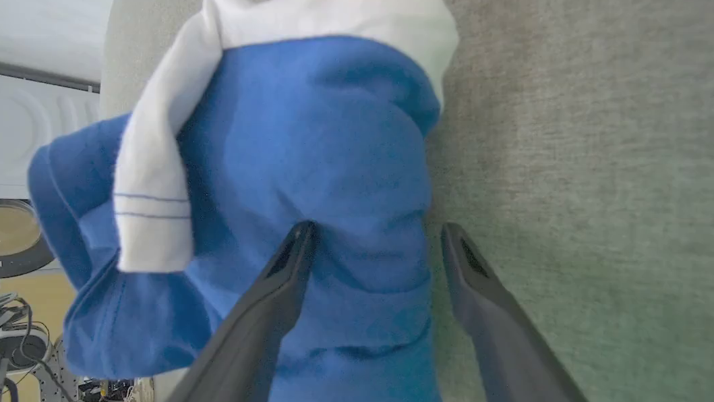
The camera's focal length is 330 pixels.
Estimate depth: the spot at pixel column 646, row 306. I need it in centimetres. No need to be exact.
7 centimeters.
Report the depth value at the spot at pixel column 481, row 12. I need it in centimetres. No need to be exact.
10 centimeters.
By what amount is the spot at pixel column 77, row 102 deeper than the spot at pixel column 626, row 152, in centimetres? No need to be exact.
120 centimeters.
the depth at the spot at pixel column 698, row 52, in centimetres? No need to be exact.
6 centimeters.
Camera-to-spot at pixel column 557, row 236 range, in centimetres? No need to be exact.
8 centimeters.
Roughly how far is the spot at pixel column 77, row 102 from the spot at pixel column 557, row 236 in the actual scene, in centimetres? No need to be exact.
164 centimeters.
